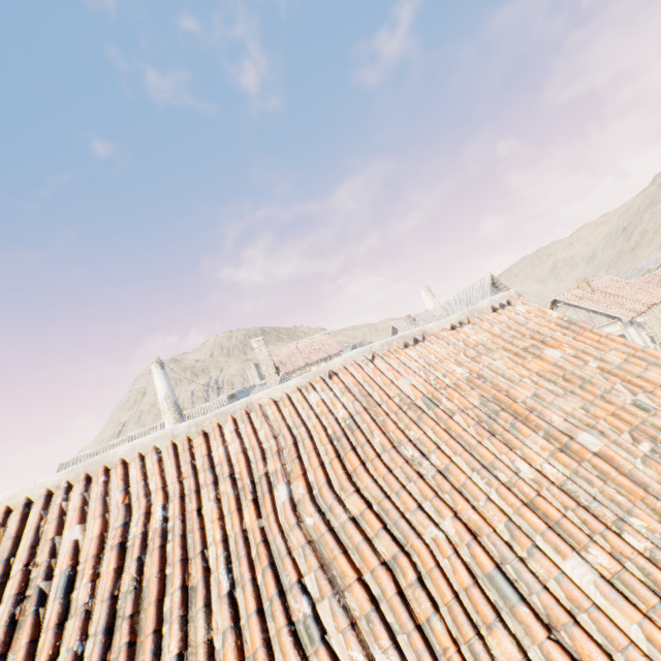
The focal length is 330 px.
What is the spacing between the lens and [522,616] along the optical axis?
226 cm

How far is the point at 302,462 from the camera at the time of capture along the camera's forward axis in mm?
3578

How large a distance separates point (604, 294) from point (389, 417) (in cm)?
2555

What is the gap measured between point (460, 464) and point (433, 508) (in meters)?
0.59

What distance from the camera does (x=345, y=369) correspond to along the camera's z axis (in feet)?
15.6

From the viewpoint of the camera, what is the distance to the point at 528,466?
125 inches

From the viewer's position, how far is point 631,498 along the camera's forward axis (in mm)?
2855

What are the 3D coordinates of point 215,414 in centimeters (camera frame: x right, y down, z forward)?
(-150, 110, 430)

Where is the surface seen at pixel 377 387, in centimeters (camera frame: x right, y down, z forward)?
(62, 76, 438)

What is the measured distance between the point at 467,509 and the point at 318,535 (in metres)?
1.34

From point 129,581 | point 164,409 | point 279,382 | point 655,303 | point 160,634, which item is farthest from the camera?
point 279,382

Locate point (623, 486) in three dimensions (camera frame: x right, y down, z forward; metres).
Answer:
(2.59, 1.39, 2.93)

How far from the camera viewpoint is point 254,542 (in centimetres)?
294

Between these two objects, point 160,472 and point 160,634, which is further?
point 160,472

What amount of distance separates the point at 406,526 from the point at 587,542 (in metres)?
1.37

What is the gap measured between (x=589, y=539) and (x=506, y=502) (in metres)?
0.59

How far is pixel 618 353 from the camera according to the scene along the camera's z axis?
4.36 metres

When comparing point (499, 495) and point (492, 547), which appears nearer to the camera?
point (492, 547)

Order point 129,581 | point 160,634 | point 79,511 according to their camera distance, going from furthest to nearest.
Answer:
point 79,511 > point 129,581 > point 160,634

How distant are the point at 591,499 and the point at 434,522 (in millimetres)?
1374

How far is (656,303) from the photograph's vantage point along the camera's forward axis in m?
20.9

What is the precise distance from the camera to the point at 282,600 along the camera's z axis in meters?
2.52

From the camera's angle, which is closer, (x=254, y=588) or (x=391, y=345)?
(x=254, y=588)
